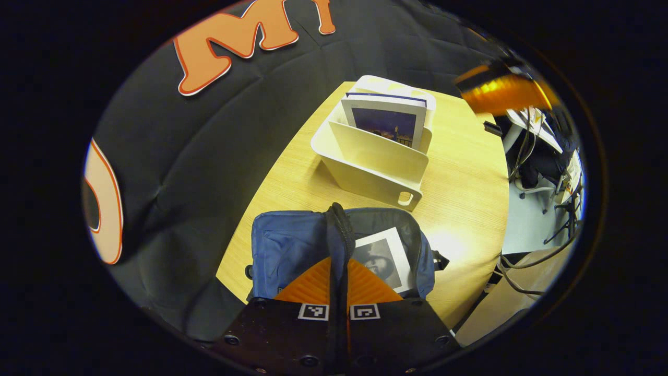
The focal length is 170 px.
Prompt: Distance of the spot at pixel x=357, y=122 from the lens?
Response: Looking through the camera, the spot at pixel x=357, y=122 is about 301 mm away.

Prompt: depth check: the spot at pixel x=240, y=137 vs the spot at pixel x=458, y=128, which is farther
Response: Checking the spot at pixel x=240, y=137 against the spot at pixel x=458, y=128, the farther from the camera turns out to be the spot at pixel x=458, y=128.

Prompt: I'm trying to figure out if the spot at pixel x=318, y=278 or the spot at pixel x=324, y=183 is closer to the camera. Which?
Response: Of the spot at pixel x=318, y=278 and the spot at pixel x=324, y=183, the shallower in depth is the spot at pixel x=318, y=278.

